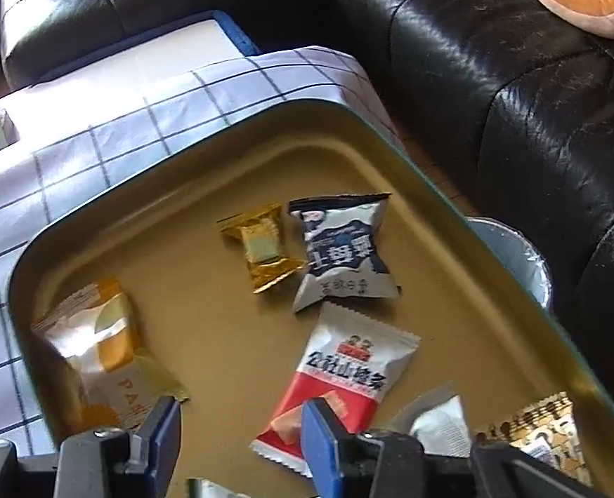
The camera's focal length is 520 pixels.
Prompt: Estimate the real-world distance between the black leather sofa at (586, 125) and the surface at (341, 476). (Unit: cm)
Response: 74.3

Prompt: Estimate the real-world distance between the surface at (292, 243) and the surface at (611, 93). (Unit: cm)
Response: 71.3

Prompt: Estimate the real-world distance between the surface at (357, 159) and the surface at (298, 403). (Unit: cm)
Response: 14.1

